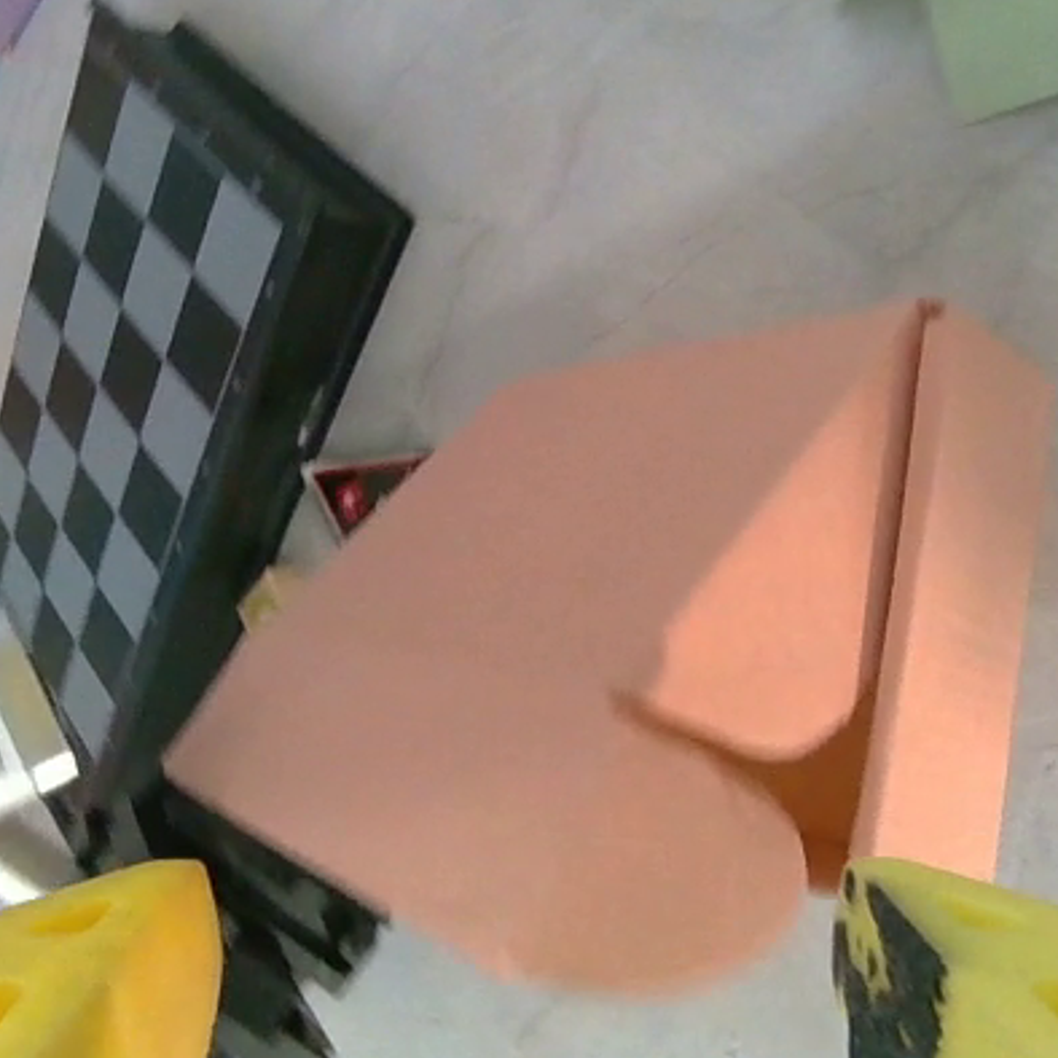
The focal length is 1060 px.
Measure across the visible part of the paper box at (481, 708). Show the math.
True size ≈ 17.8 cm
Endpoints: (172, 776), (1027, 589)
Apparent size = √((1027 - 172)² + (776 - 589)²) = 875 px
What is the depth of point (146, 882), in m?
0.085
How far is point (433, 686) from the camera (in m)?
0.183
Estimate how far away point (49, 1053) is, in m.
0.063
